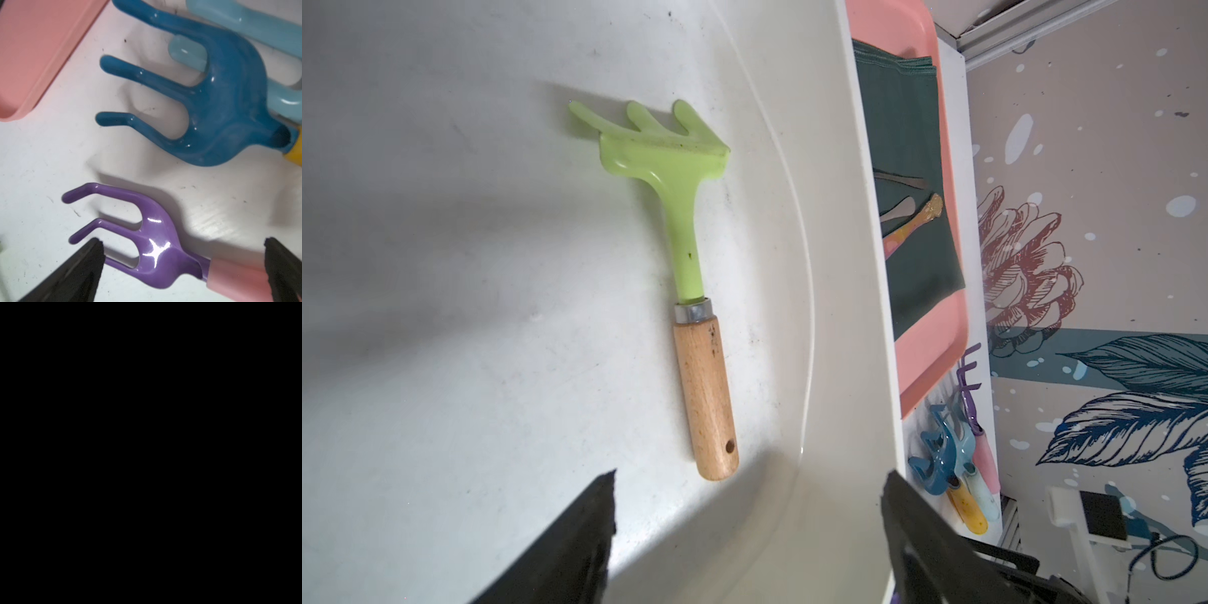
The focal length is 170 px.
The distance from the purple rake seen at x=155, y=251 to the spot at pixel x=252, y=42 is 146 mm.
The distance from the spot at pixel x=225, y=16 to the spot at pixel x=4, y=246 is 306 mm.
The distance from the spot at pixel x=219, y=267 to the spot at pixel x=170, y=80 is 117 mm.
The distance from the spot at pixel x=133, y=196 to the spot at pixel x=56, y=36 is 125 mm.
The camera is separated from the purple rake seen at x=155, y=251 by 133 mm.
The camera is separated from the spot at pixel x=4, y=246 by 233 mm.
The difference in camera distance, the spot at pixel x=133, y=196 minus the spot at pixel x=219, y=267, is 29 mm.
